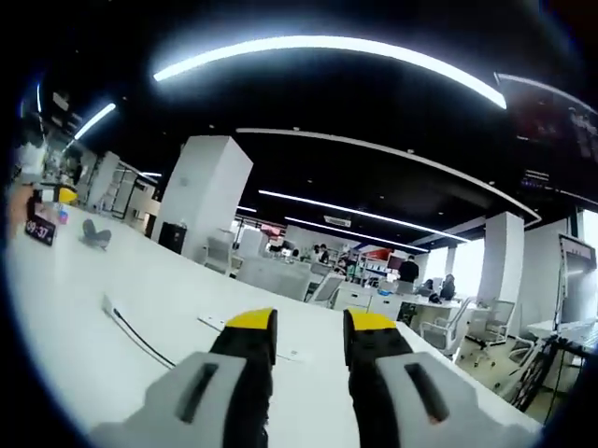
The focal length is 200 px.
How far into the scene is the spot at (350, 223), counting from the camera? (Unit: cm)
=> Estimated at 501.2 cm.
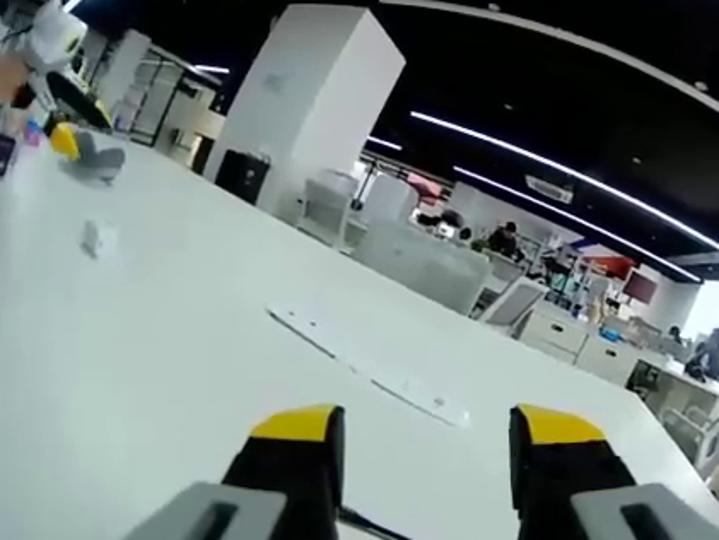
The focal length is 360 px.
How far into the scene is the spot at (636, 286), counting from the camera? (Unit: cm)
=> Estimated at 388.1 cm.
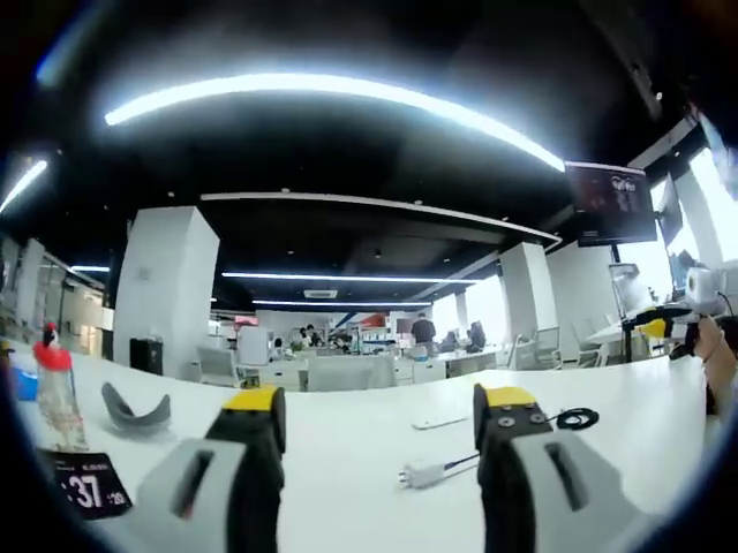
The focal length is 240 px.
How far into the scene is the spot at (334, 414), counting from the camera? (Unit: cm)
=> Estimated at 64.6 cm.
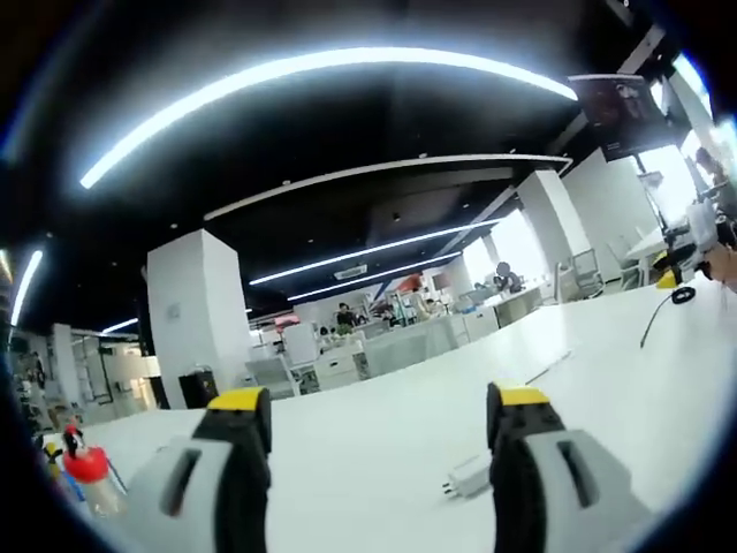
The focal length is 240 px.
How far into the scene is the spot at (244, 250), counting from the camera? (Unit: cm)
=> Estimated at 365.5 cm.
